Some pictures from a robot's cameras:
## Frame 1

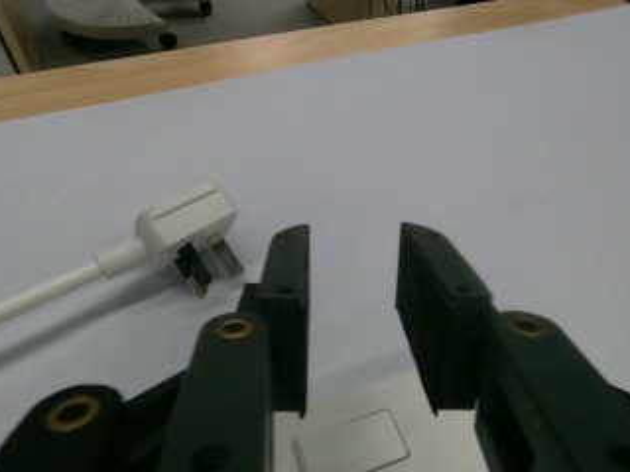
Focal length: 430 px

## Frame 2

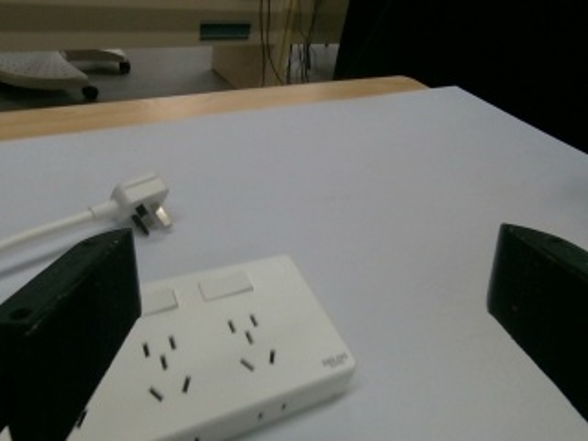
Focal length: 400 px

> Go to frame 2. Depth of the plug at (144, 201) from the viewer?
Around 267 millimeters.
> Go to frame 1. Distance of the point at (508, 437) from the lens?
Around 65 millimeters.
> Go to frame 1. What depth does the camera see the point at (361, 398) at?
Around 125 millimeters.
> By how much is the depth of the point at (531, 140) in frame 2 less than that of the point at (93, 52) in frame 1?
946 millimeters.
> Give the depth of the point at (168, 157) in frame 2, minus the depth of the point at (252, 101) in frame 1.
89 millimeters.
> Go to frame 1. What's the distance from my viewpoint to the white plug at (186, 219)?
Around 156 millimeters.
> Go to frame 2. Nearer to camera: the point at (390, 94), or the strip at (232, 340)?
The strip at (232, 340).
